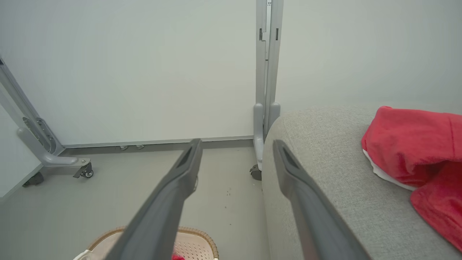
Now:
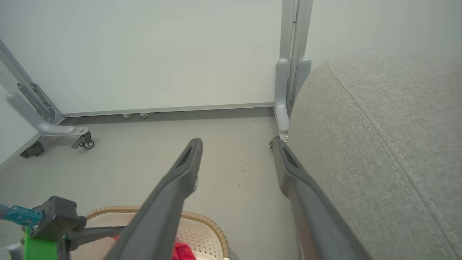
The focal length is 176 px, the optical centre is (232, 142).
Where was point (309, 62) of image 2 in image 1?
[278, 106]
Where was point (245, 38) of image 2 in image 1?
[228, 89]
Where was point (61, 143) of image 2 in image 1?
[60, 173]
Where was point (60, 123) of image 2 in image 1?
[60, 154]
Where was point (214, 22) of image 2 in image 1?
[204, 77]
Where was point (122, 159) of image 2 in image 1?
[121, 187]
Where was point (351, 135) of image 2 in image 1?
hidden
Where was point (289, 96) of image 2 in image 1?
[265, 131]
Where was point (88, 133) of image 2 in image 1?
[89, 163]
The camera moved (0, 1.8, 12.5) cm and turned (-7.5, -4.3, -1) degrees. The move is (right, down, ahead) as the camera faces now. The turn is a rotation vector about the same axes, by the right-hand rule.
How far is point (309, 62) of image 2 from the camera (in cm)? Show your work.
Same point in image 1: (278, 106)
Lens distortion: small
Without the rotation = (278, 106) rotated by (7.5, 4.3, 1) degrees = (295, 81)
Parallax in y = 81 − 62 = 19 px
Pixels from centre = 81 − 142 = -61 px
Depth = (focal length × move down − pixels from centre × move ahead) ÷ parallax = (176 × 1.8 − (-61) × 12.5) ÷ 19 = (316.8 − (-762.5)) ÷ 19 = 1079.3 ÷ 19 = 56.8 cm
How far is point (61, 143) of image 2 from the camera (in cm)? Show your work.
Same point in image 1: (60, 173)
Lens distortion: too large to triangulate
Depth ≈ 76.4 cm
